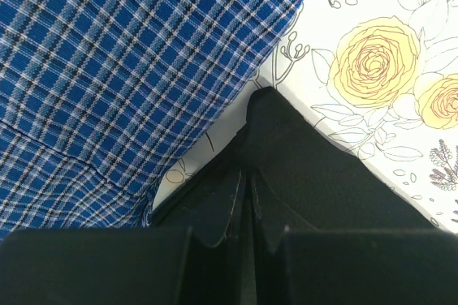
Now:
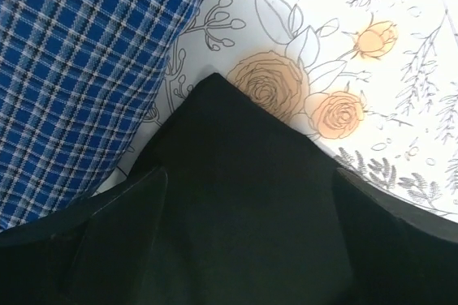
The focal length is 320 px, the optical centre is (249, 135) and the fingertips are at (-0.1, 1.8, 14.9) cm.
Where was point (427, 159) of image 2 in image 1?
out of view
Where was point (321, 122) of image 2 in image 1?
[428, 107]
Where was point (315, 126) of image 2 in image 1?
[420, 111]
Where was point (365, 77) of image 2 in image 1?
out of view
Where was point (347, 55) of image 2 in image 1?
out of view
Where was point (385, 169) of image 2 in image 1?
out of view
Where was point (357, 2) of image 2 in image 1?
out of view
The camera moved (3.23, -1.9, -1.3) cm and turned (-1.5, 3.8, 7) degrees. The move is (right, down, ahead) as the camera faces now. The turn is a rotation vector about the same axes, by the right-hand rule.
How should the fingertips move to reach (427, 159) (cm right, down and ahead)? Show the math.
Same point in image 1: out of view, so can't triangulate
Depth by eye ≈ 18.6 cm
Right of the camera ≈ 10.5 cm
Down from the camera ≈ 1.4 cm
Offset = (right, down, depth) − fingertips = (10.5, 1.4, 18.6) − (-0.1, 1.8, 14.9) = (10.6, -0.4, 3.7) cm
Between the fingers? no
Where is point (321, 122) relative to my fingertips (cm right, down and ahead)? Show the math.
Same point in image 1: (428, 107)
Lens distortion: small
With the camera's turn undone = (428, 107) rotated by (1.5, -3.8, -7) degrees = (397, 80)
Disparity in x = 397 − 321 = 76 px
Pixels from centre = 397 − 249 = 148 px
Depth = (focal length × move right − pixels from centre × move ahead) / disparity = (320 × 3.23 − 148 × (-1.3)) / 76 = (1033.6 − (-192.4)) / 76 = 1226 / 76 = 16.1 cm
Right of the camera = (x − centre x) × depth / focal length = (321 − 249) × 16.1 / 320 = 3.6 cm
Down from the camera = (y − centre y) × depth / focal length = (122 − 135) × 16.1 / 320 = -0.7 cm
Offset = (right, down, depth) − fingertips = (3.6, -0.7, 16.1) − (-0.1, 1.8, 14.9) = (3.7, -2.5, 1.2) cm
Between the fingers? no
